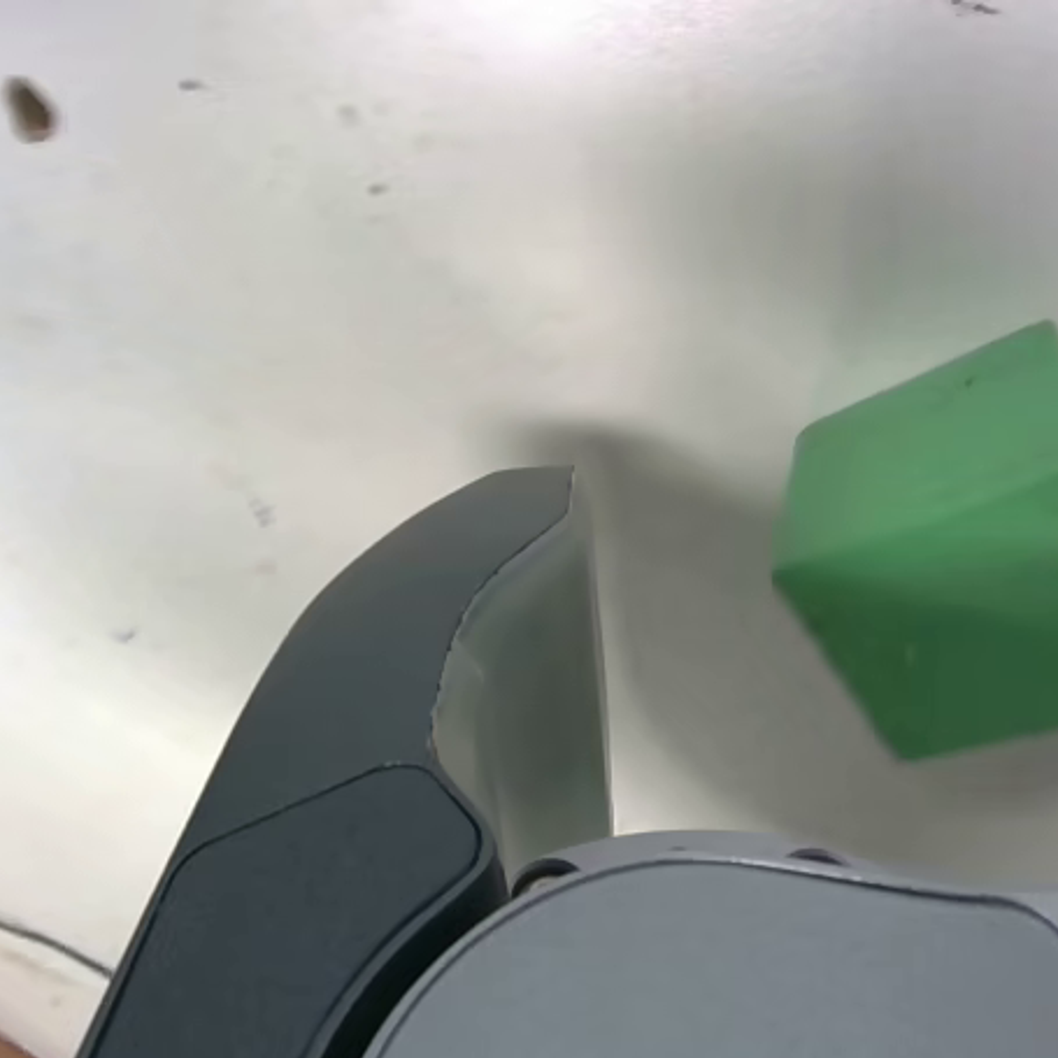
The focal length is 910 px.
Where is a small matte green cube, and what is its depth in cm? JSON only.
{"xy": [966, 563], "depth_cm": 10.7}
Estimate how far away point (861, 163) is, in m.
0.122
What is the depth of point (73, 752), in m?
0.293
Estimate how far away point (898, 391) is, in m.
0.137
